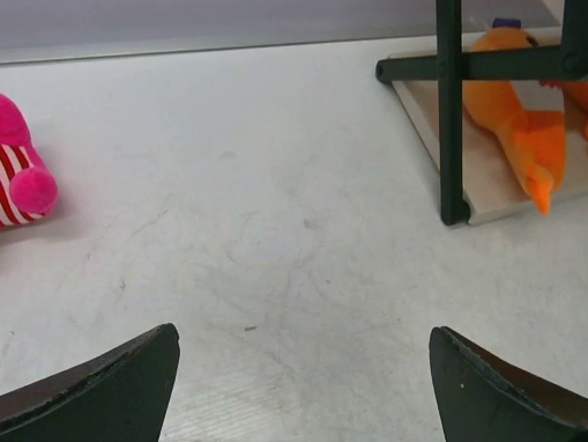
Input: If you push the stuffed toy at [4, 184] toward the centre of the photo, on which side of it are you, right or left?
Output: Left.
Input: Using column numbers that increase to the right, is the column of the stuffed toy at [4, 184] the smaller number compared with the black shelf post at [581, 57]?
Output: Yes.
Input: Would the black shelf post at [581, 57] appear on the right or left if this photo were shown unmirrored?
Output: Right.
Input: Using top-left origin pixel coordinates, which of the black shelf post at [581, 57] or the stuffed toy at [4, 184] has the maximum vertical coordinate?
Output: The stuffed toy.
